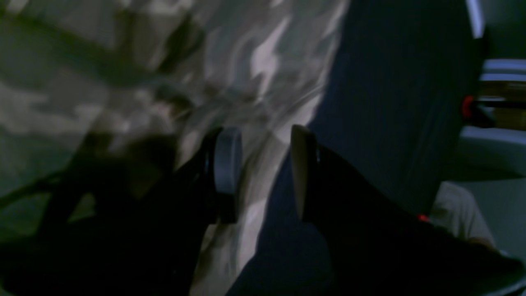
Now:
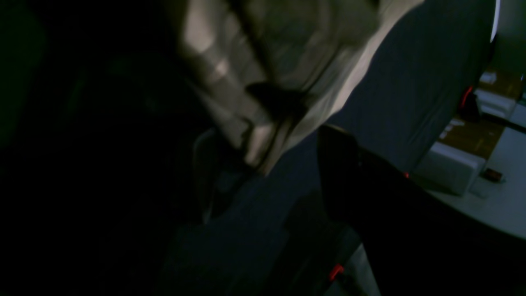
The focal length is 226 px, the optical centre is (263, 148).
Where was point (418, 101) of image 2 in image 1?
[382, 163]
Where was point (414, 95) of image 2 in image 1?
[372, 164]
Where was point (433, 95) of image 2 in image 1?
[405, 142]
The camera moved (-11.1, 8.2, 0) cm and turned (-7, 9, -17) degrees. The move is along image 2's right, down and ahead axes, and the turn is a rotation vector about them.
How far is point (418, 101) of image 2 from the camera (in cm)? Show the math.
In image 1: (382, 163)
Lens distortion: small
Without the rotation = (382, 163) rotated by (7, -9, 17) degrees = (335, 162)
Shift in x = 335 - 418 = -83 px
Pixels from centre = 335 - 263 = 72 px
Depth = (focal length · move right - pixels from centre · move ahead) / shift = (226 · (-11.1) - 72 · 0) / (-83) = (-2508.6 - 0) / (-83) = -2508.6 / (-83) = 30.2 cm
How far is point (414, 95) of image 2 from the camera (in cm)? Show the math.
In image 1: (372, 164)
Lens distortion: small
Without the rotation = (372, 164) rotated by (7, -9, 17) degrees = (326, 161)
Shift in x = 326 - 414 = -88 px
Pixels from centre = 326 - 263 = 63 px
Depth = (focal length · move right - pixels from centre · move ahead) / shift = (226 · (-11.1) - 63 · 0) / (-88) = (-2508.6 - 0) / (-88) = -2508.6 / (-88) = 28.5 cm
